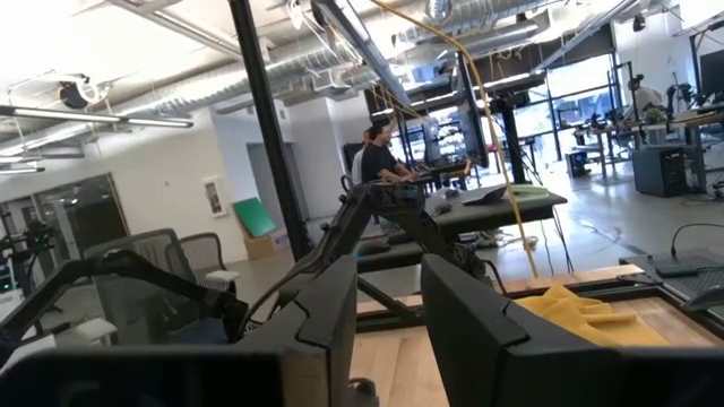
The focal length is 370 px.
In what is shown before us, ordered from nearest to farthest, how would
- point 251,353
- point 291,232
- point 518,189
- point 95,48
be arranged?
point 251,353
point 291,232
point 518,189
point 95,48

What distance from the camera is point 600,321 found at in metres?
0.662

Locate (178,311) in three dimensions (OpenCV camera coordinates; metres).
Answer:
(-0.981, 0.578, 1.965)

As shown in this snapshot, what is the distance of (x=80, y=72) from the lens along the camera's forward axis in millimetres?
3669

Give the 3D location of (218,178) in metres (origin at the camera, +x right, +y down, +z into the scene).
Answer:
(-1.869, -0.355, 4.852)

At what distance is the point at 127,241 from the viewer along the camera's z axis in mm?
1775

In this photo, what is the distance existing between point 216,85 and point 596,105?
5141 millimetres

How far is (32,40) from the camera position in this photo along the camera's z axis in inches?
114.32

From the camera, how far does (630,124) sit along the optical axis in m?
4.785

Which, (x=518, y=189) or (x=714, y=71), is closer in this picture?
(x=518, y=189)

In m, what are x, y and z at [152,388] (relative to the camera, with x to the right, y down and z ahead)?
(-0.019, 0.017, 0.034)

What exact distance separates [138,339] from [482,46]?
479.8 centimetres

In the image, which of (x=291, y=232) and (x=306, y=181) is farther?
(x=306, y=181)

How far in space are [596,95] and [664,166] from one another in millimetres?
1658

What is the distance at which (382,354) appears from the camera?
749mm

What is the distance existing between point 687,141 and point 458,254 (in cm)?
458.9

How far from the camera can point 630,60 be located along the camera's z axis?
4.916 metres

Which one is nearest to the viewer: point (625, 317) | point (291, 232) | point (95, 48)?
point (625, 317)

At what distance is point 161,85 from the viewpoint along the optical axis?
4.350m

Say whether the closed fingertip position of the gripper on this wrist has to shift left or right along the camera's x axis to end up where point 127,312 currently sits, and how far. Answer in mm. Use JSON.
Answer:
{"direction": "left", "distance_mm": 1147}

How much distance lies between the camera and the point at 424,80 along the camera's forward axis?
5.393 m

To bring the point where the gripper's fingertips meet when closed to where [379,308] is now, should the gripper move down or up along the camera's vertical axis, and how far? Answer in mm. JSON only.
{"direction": "down", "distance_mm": 249}

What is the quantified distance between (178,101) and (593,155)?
564.1 cm

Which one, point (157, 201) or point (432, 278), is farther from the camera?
point (157, 201)

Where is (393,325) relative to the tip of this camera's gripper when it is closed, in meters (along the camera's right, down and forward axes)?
(0.068, 0.262, 0.742)

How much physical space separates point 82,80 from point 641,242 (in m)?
5.450

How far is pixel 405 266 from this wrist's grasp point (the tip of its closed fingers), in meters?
1.160
